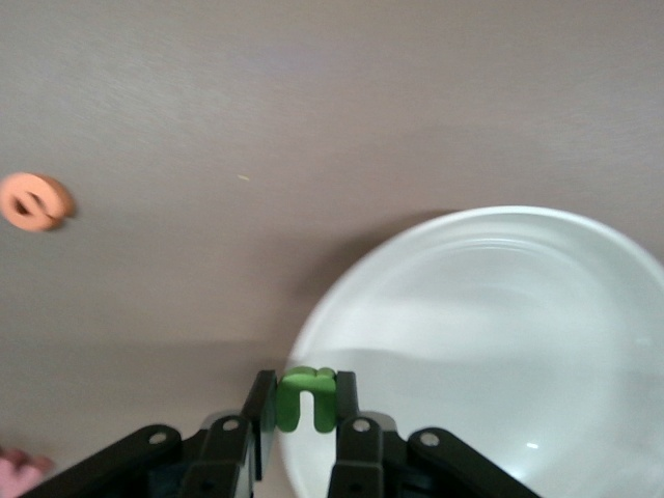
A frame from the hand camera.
Prompt: Compute the depth of the spot at pixel (x=340, y=231) in camera coordinates. Round it.
Response: Roughly 19 centimeters from the viewpoint.

Prompt: What depth does the camera see the spot at pixel (x=275, y=462) at? Round it.
Response: It's roughly 21 centimeters from the lens.

Prompt: Tell me the distance from the camera to the spot at pixel (x=643, y=308). Round it.
Response: Maybe 19 centimeters.

Prompt: The spot at pixel (x=433, y=448) closer than 7 centimeters to the lens? Answer yes or no.
Response: no

Prompt: Tell me how far into the scene the spot at pixel (x=360, y=105) sits, measured from the camera. Round it.
Response: 18 centimeters.

Prompt: The spot at pixel (x=378, y=28) is how far from the camera? Round it.
Response: Approximately 18 centimeters.

Prompt: Depth of the spot at pixel (x=220, y=405) from the viewer? Round it.
Response: It's 21 centimeters away.

